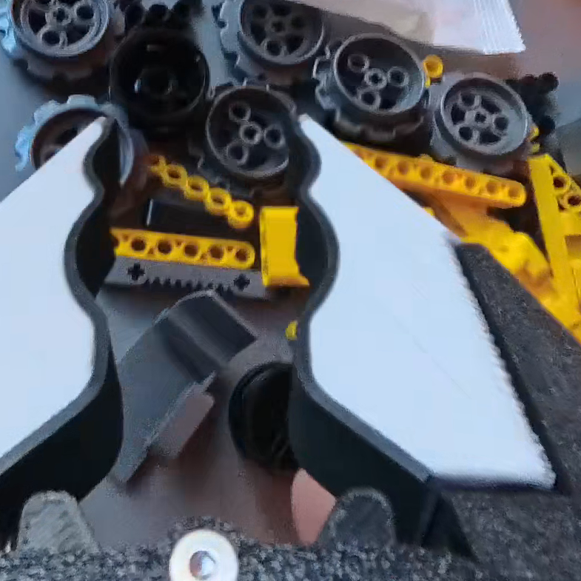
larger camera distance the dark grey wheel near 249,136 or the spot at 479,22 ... the spot at 479,22
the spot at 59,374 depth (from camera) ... 7.3 centimeters
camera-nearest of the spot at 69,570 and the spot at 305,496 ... the spot at 69,570
